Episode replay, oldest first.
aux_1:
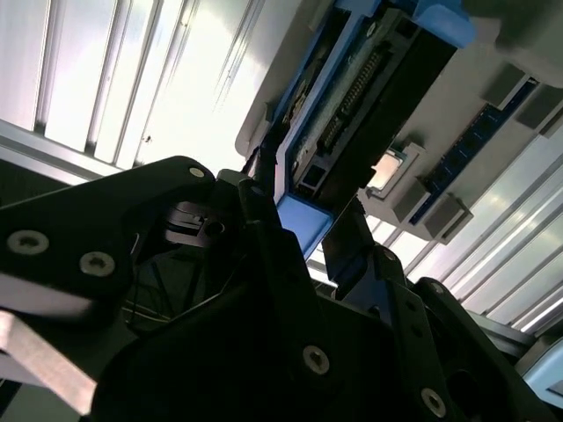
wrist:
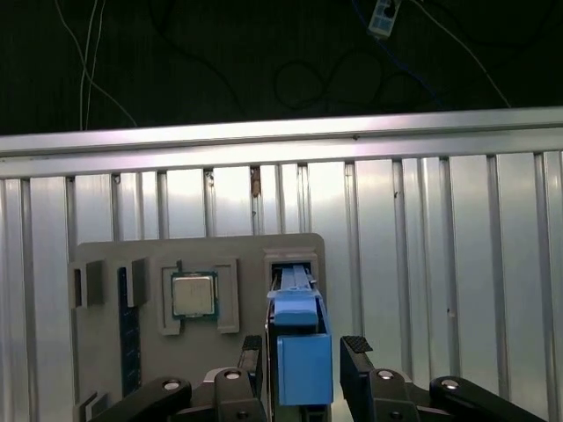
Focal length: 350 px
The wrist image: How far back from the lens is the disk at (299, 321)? From the lens, the disk at (299, 321) is about 134 mm away.
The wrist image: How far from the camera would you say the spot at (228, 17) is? Seen from the camera, the spot at (228, 17) lies at a depth of 1131 mm.
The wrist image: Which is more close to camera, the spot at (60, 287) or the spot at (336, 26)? Measured from the camera, the closer of the spot at (60, 287) and the spot at (336, 26) is the spot at (60, 287).
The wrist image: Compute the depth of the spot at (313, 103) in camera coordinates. The depth of the spot at (313, 103) is 1117 mm.
